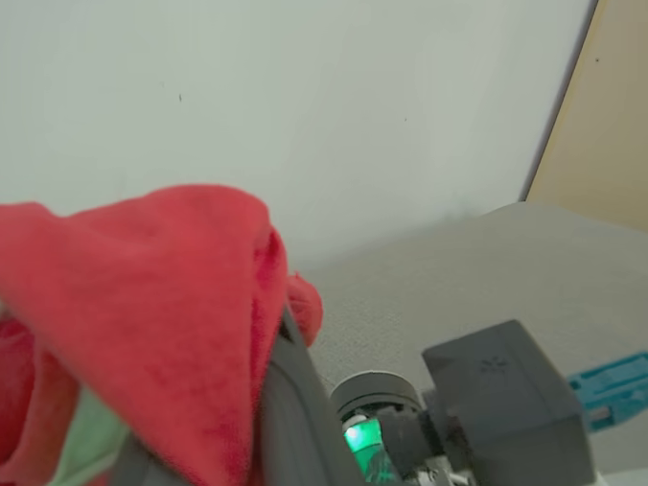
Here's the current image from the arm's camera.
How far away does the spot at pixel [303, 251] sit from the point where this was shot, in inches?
The spot at pixel [303, 251] sits about 35.9 in away.
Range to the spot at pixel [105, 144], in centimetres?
About 52.2 cm.
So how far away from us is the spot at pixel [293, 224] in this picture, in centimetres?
The camera is 85.7 cm from the spot at pixel [293, 224].
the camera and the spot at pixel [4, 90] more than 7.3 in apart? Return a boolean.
true
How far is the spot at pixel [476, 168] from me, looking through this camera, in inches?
Roughly 53.4 in.
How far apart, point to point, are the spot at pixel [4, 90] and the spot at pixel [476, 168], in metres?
That's roughly 1.188 m.
